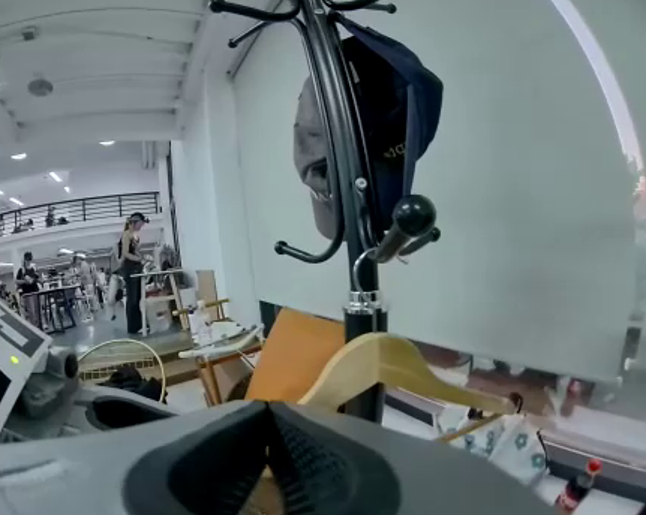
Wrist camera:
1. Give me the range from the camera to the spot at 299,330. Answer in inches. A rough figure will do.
about 29 in
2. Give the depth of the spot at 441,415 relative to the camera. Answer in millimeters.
about 608 mm
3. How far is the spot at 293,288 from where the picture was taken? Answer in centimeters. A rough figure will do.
about 118 cm
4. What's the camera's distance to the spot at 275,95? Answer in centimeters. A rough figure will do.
about 115 cm
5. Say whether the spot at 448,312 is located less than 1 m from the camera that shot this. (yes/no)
yes
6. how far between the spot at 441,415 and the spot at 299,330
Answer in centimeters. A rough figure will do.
about 55 cm
